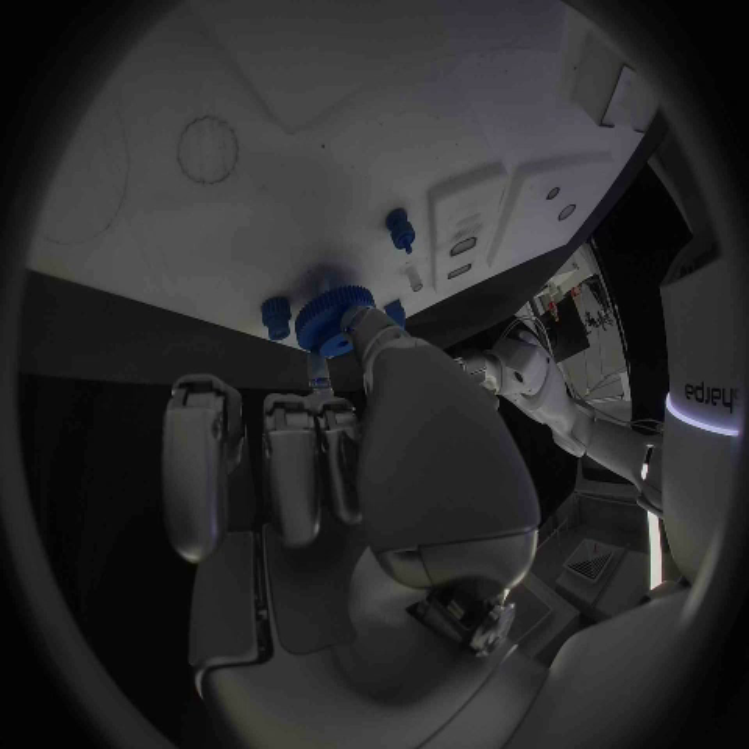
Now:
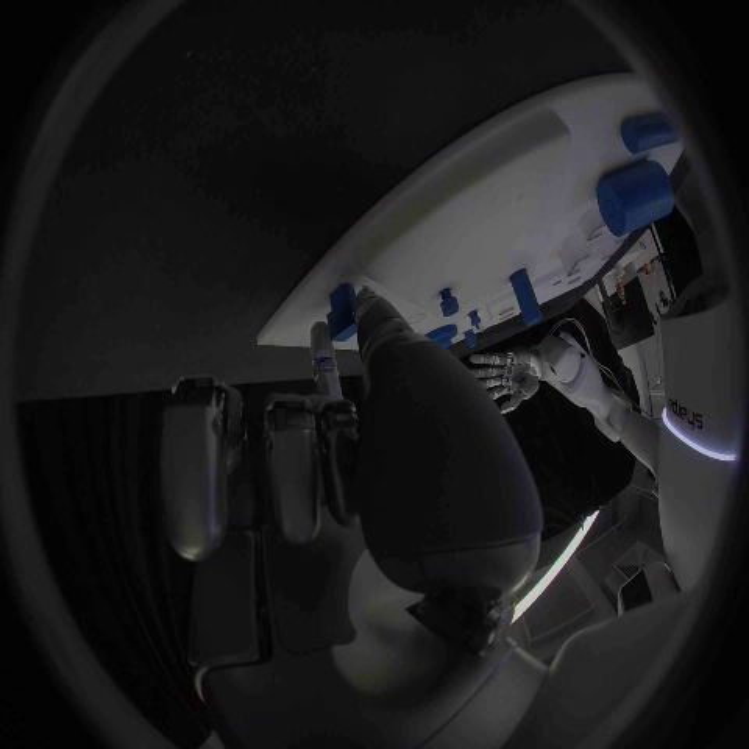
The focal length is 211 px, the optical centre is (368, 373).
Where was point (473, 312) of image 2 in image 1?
[396, 215]
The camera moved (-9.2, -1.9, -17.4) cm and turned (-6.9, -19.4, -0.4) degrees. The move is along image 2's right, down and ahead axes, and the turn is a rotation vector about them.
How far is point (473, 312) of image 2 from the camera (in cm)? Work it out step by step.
Match in image 1: (396, 215)
Lens distortion: too large to triangulate
Estimated depth ≈ 26.2 cm
